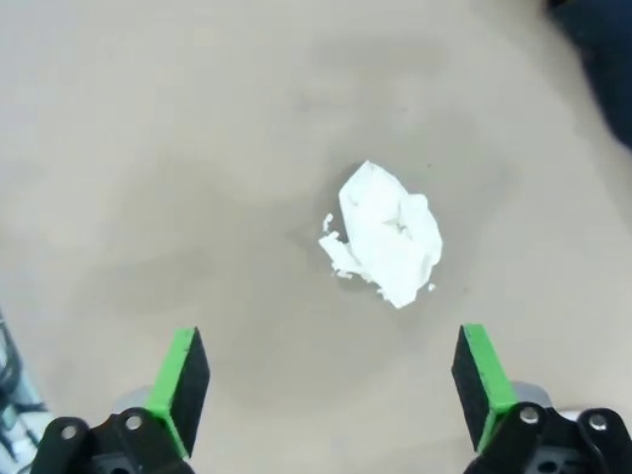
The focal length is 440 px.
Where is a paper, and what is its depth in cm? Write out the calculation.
Pixel: (391, 246)
Edges: (341, 211), (436, 263)
Apparent size = sqrt((436 - 341)^2 + (263 - 211)^2) = 108 px
Real size: about 7.2 cm
Depth = focal length * real size / apparent size = 440 * 7.2 / 108 = 29.3 cm
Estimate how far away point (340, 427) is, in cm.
32.5
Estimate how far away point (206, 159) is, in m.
0.27
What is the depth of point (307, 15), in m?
0.25
